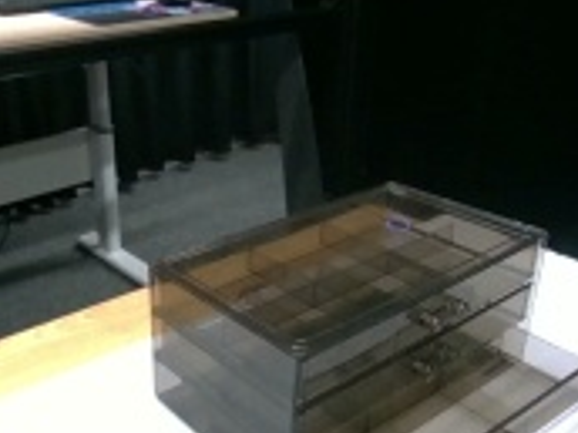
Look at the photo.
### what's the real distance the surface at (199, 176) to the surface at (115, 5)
1.19 m

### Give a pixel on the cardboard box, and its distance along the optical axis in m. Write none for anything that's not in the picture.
none

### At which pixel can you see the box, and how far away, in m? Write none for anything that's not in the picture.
(354, 327), 0.38 m

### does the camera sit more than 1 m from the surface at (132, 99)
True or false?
True

